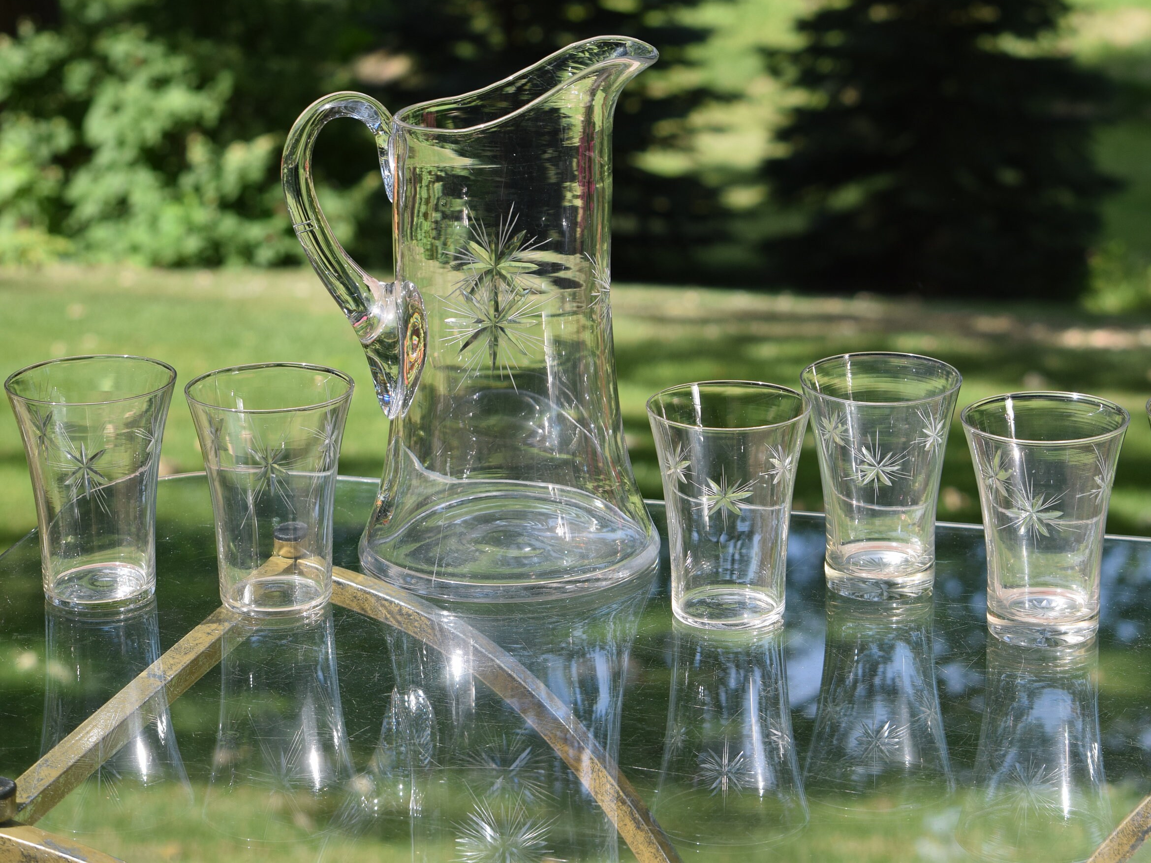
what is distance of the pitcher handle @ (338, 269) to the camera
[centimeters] 91.2 cm
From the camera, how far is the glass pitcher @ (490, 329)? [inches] 36.1 in
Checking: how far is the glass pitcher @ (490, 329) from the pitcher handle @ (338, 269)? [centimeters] 6.7 cm
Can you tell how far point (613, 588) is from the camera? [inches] 37.1 in
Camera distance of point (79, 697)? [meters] 0.853 m
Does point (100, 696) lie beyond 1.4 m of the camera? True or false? false
